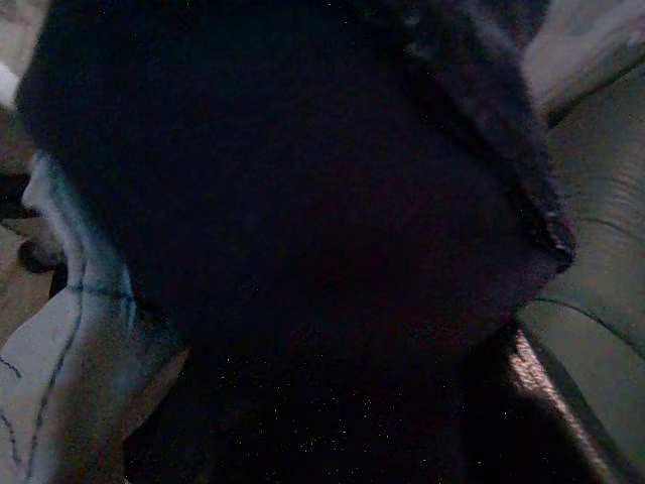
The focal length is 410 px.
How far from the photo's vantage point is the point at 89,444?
6.7 cm

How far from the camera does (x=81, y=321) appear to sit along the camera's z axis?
2.75 inches

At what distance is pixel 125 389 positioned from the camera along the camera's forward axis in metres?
0.071

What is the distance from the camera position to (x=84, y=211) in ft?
0.210

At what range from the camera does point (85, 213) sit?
0.064 m

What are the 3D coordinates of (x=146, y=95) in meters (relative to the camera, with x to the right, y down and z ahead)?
(-0.025, -0.020, 0.056)

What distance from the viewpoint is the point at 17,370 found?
6.8cm

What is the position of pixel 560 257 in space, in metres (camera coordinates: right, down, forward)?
(0.036, 0.003, 0.061)

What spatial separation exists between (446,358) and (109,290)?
0.057m

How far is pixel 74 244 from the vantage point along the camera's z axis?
6.7 cm

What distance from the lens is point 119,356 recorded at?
70 mm

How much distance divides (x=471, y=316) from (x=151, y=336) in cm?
5.5

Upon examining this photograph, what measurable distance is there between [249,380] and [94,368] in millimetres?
29

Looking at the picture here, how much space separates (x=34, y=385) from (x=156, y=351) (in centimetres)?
1.9

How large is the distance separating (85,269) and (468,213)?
0.063m

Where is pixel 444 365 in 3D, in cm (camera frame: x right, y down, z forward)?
(1.8, 1.9, 6.1)

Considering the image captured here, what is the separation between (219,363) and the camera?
6.3 centimetres

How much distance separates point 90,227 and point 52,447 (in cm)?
3.7
